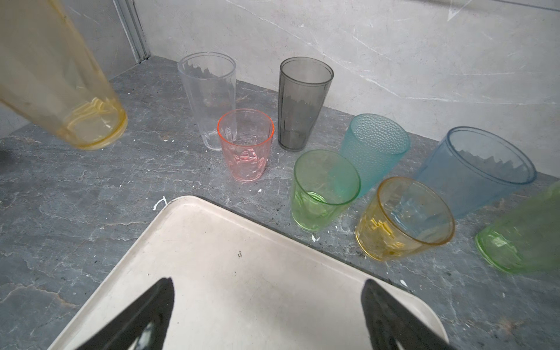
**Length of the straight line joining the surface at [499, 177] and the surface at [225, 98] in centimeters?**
36.3 centimetres

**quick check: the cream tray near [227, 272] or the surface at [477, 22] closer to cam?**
The cream tray near [227, 272]

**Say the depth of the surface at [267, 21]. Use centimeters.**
44.7 centimetres

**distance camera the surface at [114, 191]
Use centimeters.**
31.2 centimetres

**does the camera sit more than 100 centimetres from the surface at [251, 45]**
No

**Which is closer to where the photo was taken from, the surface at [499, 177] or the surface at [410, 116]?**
The surface at [499, 177]

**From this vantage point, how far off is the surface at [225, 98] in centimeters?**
30.5 centimetres

